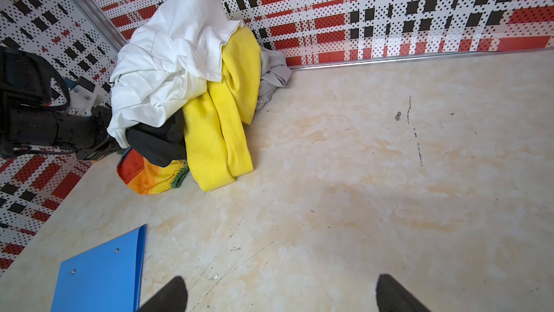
If the blue folder were shoved to the right across the picture, would it head toward the edge or the middle?

the middle

If the gripper sweeps from the far left of the camera view to the far right, does it pass the blue folder before or after passing its current position?

before

